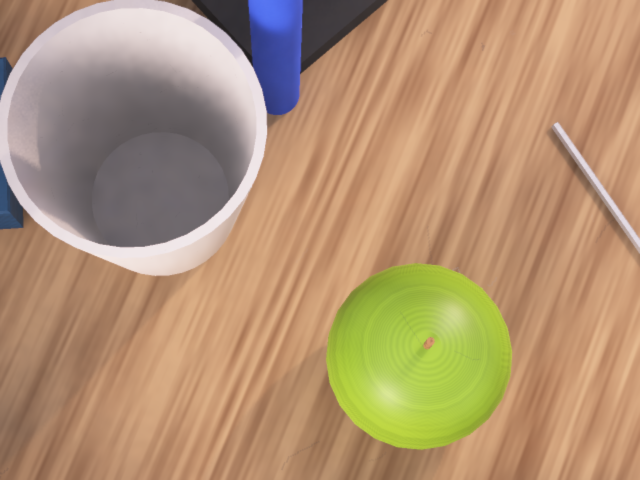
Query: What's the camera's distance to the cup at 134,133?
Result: 48.7 cm
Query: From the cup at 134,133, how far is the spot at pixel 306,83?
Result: 6.5 cm
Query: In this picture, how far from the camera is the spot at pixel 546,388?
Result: 48.0 cm
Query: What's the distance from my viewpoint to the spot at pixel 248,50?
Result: 49.0 cm
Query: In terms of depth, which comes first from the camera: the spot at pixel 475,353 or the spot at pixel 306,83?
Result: the spot at pixel 475,353
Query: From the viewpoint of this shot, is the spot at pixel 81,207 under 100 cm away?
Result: yes
